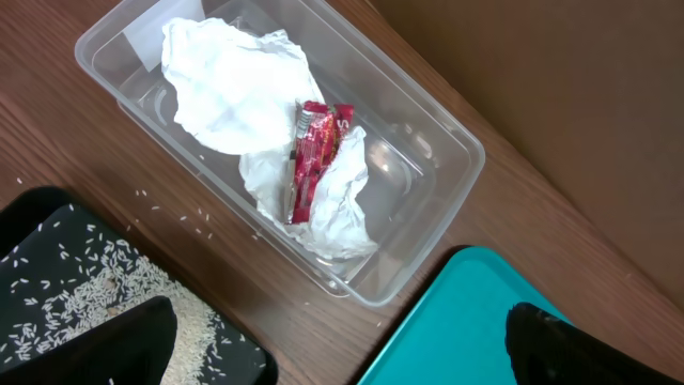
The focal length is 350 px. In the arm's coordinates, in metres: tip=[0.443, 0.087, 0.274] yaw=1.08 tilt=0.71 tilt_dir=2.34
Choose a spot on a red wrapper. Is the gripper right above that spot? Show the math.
Red wrapper: pixel (324, 121)
Where the gripper would land: (273, 279)
Offset right in the picture ≈ 0.042 m
Offset up in the picture ≈ 0.162 m
Picture right, in the arm's axes = (cos(yaw), sin(yaw)) = (cos(1.08), sin(1.08)) = (0.471, 0.882)
Picture up, in the arm's axes = (-sin(yaw), cos(yaw)) = (-0.882, 0.471)
Move = offset right × picture right + offset up × picture up = 0.042 × (0.471, 0.882) + 0.162 × (-0.882, 0.471) = (-0.123, 0.113) m
Goal = tip + move = (0.443, 0.087) + (-0.123, 0.113) = (0.320, 0.200) m
Distance to move = √((-0.123)² + 0.113²) = 0.167 m
Lined up (within 0.02 m)? 0.167 ≥ 0.02, so no
